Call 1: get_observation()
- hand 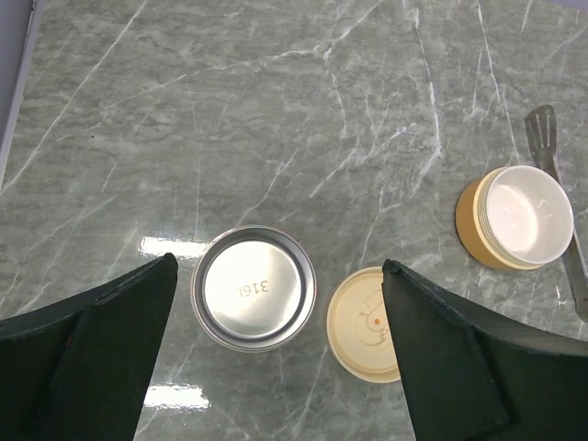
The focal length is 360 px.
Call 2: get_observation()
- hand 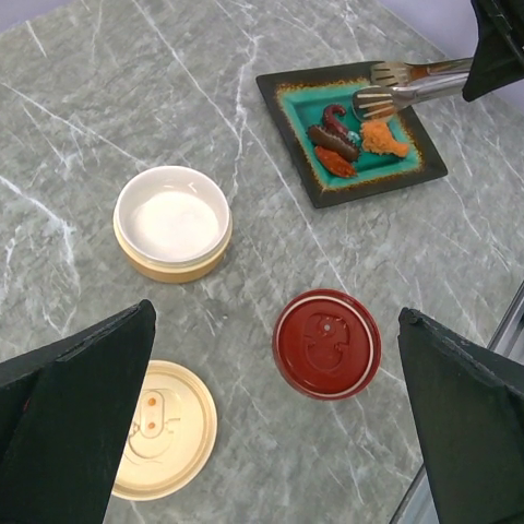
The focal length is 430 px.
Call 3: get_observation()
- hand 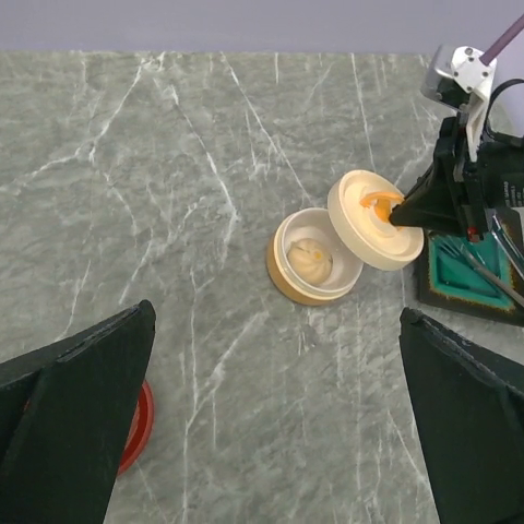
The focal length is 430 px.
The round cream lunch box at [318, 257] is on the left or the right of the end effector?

Right.

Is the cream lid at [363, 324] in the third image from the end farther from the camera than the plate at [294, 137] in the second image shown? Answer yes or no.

No.

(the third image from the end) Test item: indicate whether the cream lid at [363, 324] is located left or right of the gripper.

Right.

